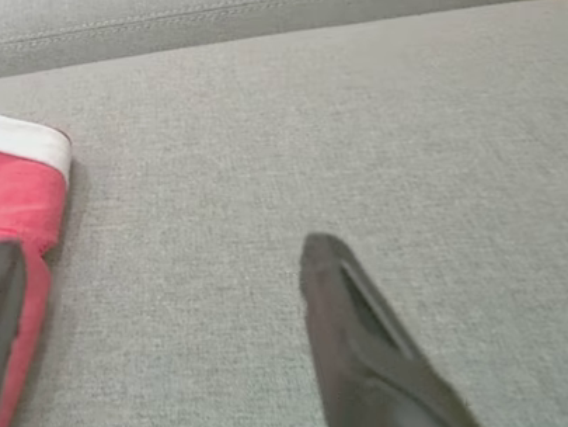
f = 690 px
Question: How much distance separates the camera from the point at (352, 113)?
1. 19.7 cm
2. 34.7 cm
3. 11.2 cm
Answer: 2

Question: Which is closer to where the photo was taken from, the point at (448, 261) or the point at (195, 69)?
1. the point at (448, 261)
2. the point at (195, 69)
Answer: 1

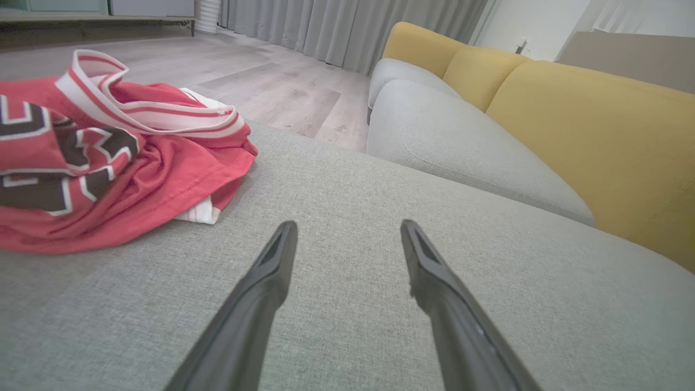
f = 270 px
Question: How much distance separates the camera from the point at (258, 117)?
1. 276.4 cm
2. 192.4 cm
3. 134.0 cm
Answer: 3

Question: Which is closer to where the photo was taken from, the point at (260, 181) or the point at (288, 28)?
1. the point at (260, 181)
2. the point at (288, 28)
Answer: 1

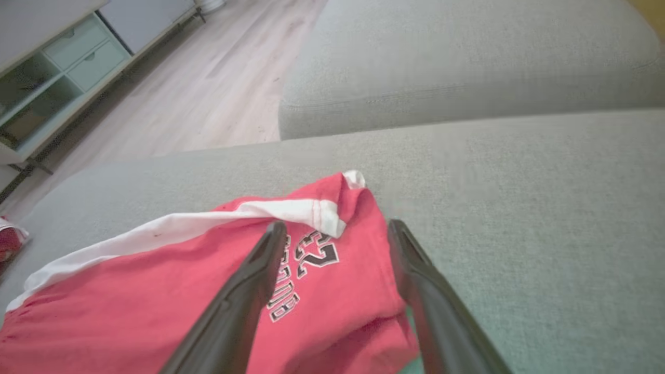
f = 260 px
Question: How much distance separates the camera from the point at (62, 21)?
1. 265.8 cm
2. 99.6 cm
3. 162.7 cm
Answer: 3

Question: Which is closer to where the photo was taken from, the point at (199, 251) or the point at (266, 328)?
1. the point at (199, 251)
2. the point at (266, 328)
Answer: 2

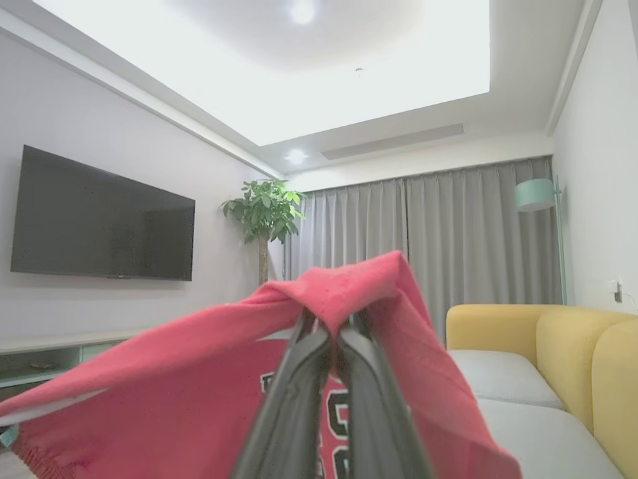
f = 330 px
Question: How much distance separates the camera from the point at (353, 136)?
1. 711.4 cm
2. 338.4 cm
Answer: 2

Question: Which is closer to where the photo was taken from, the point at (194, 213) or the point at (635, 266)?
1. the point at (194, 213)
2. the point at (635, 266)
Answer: 2

